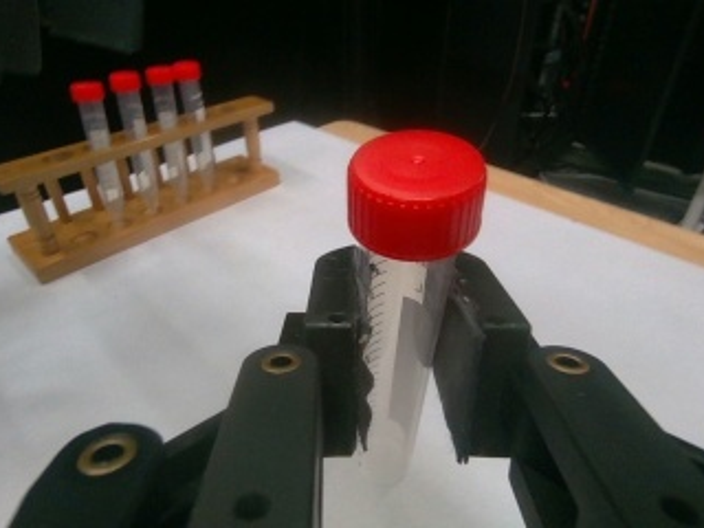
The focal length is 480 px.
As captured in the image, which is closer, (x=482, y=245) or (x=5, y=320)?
(x=5, y=320)

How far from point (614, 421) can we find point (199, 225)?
41.9 centimetres

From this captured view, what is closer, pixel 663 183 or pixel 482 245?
pixel 482 245

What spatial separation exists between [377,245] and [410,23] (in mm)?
1594

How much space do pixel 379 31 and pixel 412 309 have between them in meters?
1.627

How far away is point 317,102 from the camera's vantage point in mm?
1610

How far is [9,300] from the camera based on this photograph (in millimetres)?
348

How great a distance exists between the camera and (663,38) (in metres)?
1.388

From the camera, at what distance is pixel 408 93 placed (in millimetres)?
1586

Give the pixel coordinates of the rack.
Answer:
(135, 185)

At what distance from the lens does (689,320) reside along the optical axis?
328 millimetres

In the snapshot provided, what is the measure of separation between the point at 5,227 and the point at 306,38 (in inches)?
49.26

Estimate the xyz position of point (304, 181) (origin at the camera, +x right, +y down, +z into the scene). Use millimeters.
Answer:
(-50, -88, 508)

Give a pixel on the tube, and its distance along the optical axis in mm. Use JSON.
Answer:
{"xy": [412, 273], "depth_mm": 65}

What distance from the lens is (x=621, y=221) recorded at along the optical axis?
1.564 ft

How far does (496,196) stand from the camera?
1.567ft

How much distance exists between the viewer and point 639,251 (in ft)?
1.298

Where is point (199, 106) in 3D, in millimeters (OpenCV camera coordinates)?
(-133, -137, 413)

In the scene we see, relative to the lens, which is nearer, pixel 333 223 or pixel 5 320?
pixel 5 320
